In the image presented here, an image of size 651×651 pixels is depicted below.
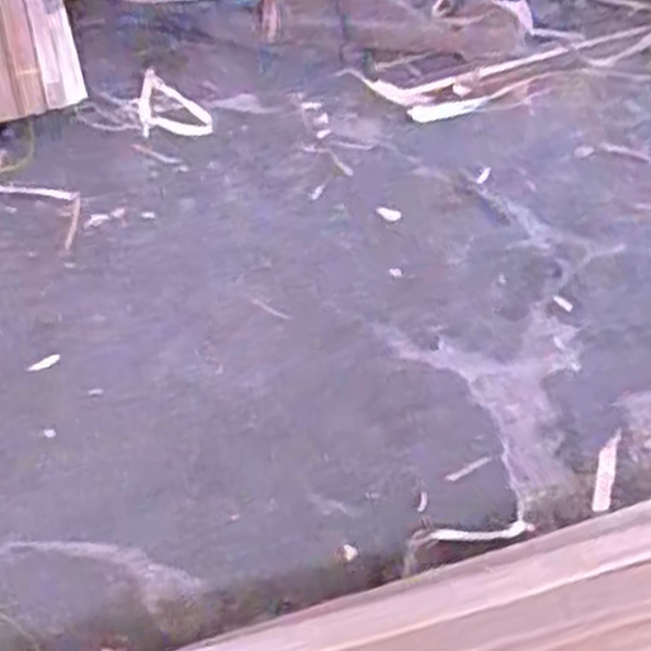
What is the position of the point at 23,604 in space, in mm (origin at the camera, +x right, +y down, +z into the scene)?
(-178, 164, 587)

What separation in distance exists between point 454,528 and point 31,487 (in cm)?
27.6

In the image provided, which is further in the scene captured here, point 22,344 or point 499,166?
point 499,166

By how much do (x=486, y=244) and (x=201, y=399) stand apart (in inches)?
12.24

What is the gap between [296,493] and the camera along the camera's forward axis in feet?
2.192

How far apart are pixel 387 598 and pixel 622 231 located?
46.6 centimetres

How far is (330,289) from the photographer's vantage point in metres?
0.828

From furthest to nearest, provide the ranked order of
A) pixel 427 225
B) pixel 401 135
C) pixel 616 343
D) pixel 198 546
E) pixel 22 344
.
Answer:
pixel 401 135, pixel 427 225, pixel 616 343, pixel 22 344, pixel 198 546

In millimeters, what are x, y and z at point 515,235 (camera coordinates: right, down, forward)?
(170, -81, 899)

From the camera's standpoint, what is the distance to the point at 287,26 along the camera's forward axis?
3.497ft

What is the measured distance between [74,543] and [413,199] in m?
0.463

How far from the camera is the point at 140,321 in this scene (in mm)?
771

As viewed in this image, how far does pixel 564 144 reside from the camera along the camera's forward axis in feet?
3.284

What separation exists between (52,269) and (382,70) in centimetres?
44.9

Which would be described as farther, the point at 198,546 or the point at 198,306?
the point at 198,306

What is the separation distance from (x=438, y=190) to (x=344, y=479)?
0.363 m

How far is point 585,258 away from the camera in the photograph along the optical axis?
2.891 ft

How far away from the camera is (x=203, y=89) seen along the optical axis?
103.6 cm

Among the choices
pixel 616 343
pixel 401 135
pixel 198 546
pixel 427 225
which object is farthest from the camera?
pixel 401 135

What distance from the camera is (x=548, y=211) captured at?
3.054 ft

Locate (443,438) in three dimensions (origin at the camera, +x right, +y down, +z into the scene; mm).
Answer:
(83, 79, 721)

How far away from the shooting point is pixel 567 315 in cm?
82.9
